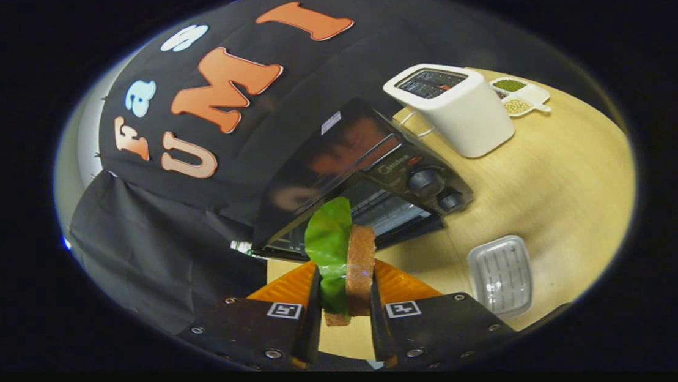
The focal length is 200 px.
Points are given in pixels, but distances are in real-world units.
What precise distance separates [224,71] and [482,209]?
2.132 ft

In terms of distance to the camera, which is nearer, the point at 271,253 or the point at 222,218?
the point at 271,253

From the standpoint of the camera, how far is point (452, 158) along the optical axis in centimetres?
32.0

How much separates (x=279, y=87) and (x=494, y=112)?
1.591 feet

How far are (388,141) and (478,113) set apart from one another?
0.554ft

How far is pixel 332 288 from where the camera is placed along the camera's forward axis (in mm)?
103

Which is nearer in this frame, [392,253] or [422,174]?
[422,174]

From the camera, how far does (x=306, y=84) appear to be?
447mm

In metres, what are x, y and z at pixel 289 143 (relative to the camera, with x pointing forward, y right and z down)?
(0.616, -0.160, -0.175)

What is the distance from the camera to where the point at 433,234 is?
288mm

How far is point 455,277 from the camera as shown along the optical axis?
0.721ft

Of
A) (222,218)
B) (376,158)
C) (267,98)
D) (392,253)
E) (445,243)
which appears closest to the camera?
(376,158)

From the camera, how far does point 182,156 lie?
0.591 metres

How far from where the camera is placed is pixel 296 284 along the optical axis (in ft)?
0.330

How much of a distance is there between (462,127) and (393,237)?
226 mm

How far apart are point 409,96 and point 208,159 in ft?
2.298

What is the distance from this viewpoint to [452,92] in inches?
7.58

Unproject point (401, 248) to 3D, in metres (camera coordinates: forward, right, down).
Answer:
(0.323, 0.108, 0.115)

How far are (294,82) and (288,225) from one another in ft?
1.370

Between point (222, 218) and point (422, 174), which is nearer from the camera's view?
point (422, 174)

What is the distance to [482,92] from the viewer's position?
7.07 inches

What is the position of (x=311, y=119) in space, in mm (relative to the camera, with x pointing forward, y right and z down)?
(546, -81, -238)

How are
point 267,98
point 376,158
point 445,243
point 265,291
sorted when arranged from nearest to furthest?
point 265,291
point 376,158
point 445,243
point 267,98
